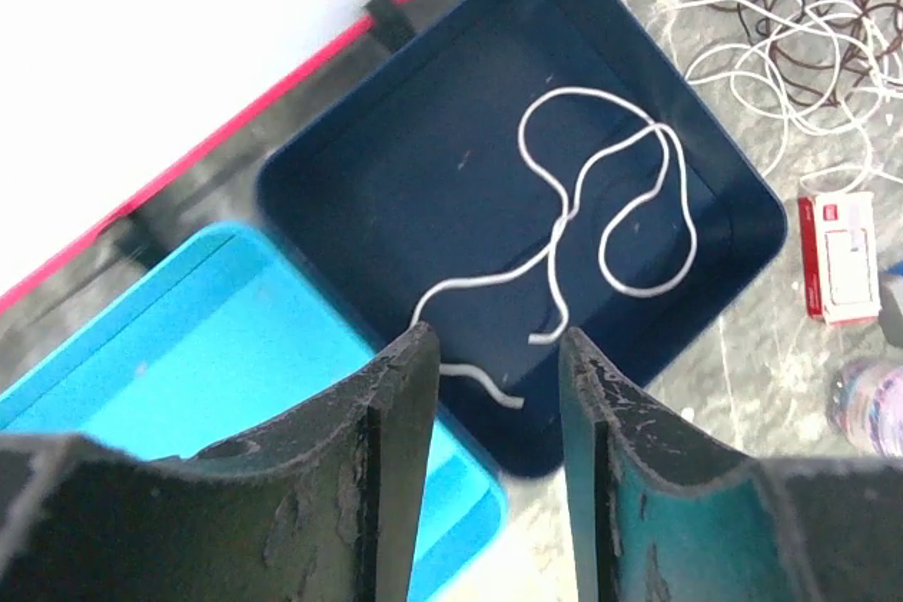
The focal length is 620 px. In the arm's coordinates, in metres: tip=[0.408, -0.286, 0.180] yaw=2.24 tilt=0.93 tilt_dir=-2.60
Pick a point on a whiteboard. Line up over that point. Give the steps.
Whiteboard: at (113, 26)
Spot straight below the gripper: (454, 306)
Error right in the picture: about -0.136 m
Error up in the picture: about 0.109 m
Picture right, in the arm's axes = (cos(yaw), sin(yaw)) = (cos(2.24), sin(2.24)) = (-0.620, 0.784)
Picture up, in the arm's axes = (-sin(yaw), cos(yaw)) = (-0.784, -0.620)
Move = error right * picture right + error up * picture up = -0.136 * (-0.620, 0.784) + 0.109 * (-0.784, -0.620) = (-0.001, -0.174) m
New position = tip + move = (0.408, -0.286) + (-0.001, -0.174) = (0.407, -0.460) m
Distance to move = sqrt((-0.001)^2 + (-0.174)^2) = 0.174 m
Lined up to begin with (within 0.02 m)? 0.174 >= 0.02, so no
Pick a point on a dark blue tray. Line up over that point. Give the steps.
Dark blue tray: at (405, 202)
Spot straight below the gripper: (454, 306)
Error right in the picture: about -0.025 m
Error up in the picture: about 0.053 m
Picture right, in the arm's axes = (cos(yaw), sin(yaw)) = (cos(2.24), sin(2.24)) = (-0.620, 0.784)
Picture up, in the arm's axes = (-sin(yaw), cos(yaw)) = (-0.784, -0.620)
Move = error right * picture right + error up * picture up = -0.025 * (-0.620, 0.784) + 0.053 * (-0.784, -0.620) = (-0.026, -0.052) m
New position = tip + move = (0.408, -0.286) + (-0.026, -0.052) = (0.382, -0.338) m
Distance to move = sqrt((-0.026)^2 + (-0.052)^2) = 0.058 m
Lined up to begin with (within 0.02 m)? 0.058 >= 0.02, so no
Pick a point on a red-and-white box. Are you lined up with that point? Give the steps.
Red-and-white box: at (835, 215)
Spot straight below the gripper: (454, 306)
Error right in the picture: about 0.211 m
Error up in the picture: about 0.054 m
Picture right, in the arm's axes = (cos(yaw), sin(yaw)) = (cos(2.24), sin(2.24)) = (-0.620, 0.784)
Picture up, in the arm's axes = (-sin(yaw), cos(yaw)) = (-0.784, -0.620)
Move = error right * picture right + error up * picture up = 0.211 * (-0.620, 0.784) + 0.054 * (-0.784, -0.620) = (-0.173, 0.132) m
New position = tip + move = (0.408, -0.286) + (-0.173, 0.132) = (0.235, -0.154) m
Distance to move = sqrt((-0.173)^2 + 0.132^2) = 0.218 m
Lined up (within 0.02 m)? 0.218 >= 0.02, so no
